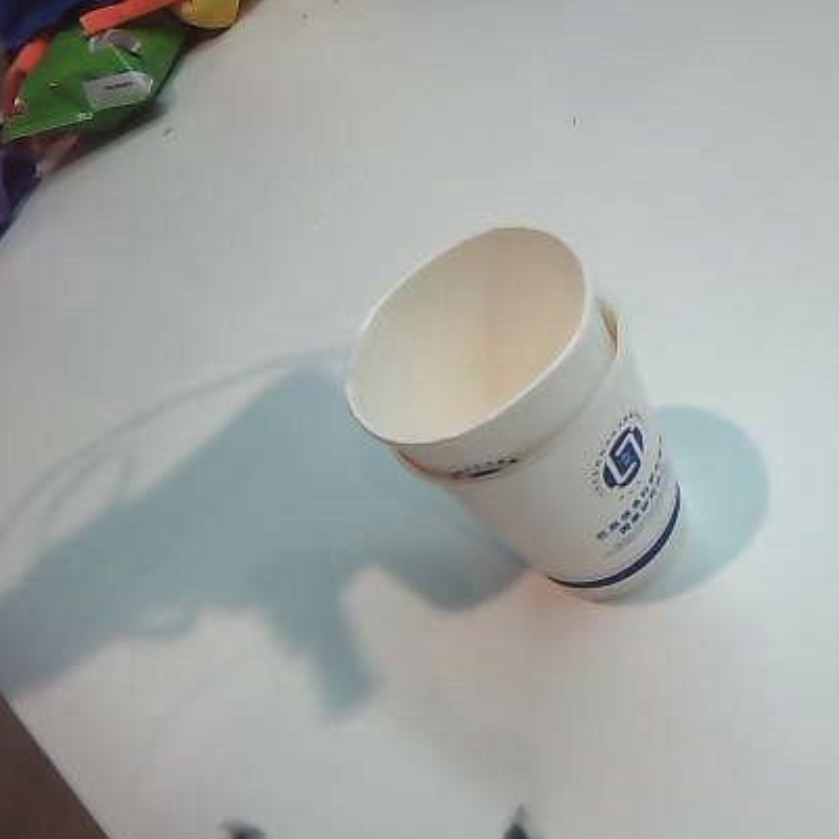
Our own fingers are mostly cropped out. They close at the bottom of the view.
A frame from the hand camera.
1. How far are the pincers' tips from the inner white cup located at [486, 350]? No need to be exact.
approx. 8 inches
